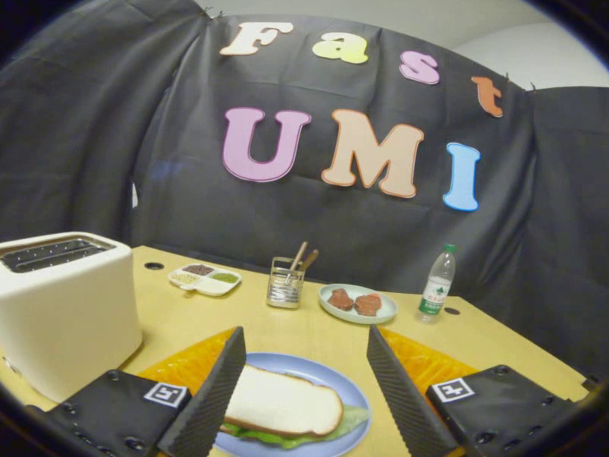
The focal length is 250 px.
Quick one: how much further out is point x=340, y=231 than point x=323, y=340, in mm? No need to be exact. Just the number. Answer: 479
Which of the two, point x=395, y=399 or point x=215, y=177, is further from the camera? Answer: point x=215, y=177
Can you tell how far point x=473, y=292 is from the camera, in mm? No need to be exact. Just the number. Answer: 923
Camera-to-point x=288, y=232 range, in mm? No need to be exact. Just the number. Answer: 877
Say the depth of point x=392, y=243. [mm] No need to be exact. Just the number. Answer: 906
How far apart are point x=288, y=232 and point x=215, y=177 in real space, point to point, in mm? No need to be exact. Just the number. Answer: 351
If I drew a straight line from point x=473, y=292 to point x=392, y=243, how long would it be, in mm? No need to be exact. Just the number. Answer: 523
